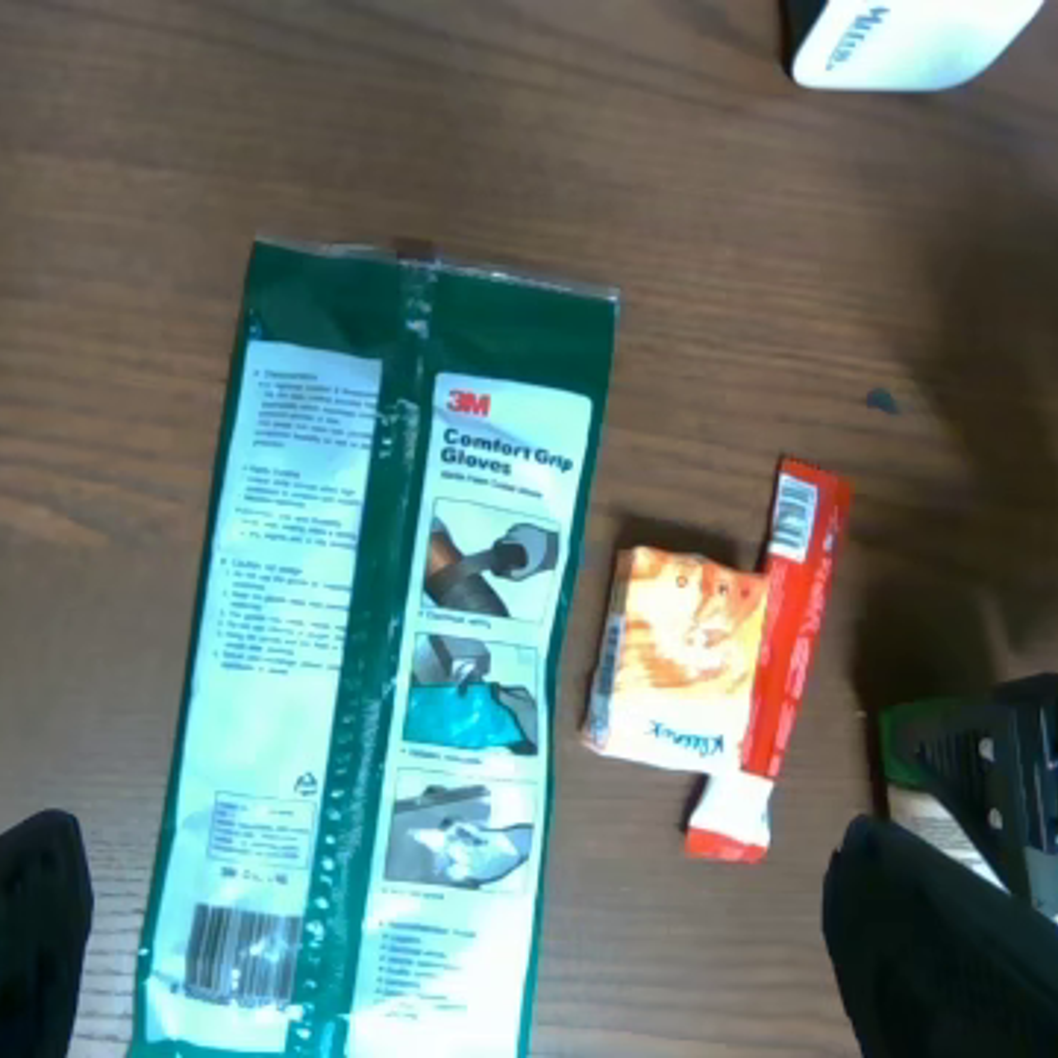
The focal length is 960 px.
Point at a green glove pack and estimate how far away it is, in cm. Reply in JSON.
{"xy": [342, 924], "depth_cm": 32.1}
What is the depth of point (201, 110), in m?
0.360
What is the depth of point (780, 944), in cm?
36.0
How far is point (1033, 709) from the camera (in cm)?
26.1
